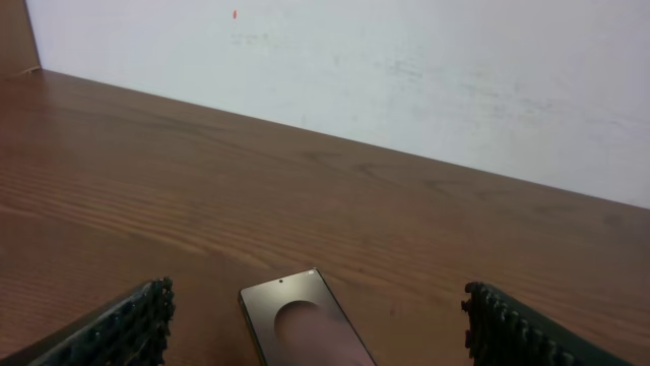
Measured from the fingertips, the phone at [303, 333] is 187 mm away.
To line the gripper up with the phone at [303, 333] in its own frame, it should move 19 mm to the left and 149 mm down.
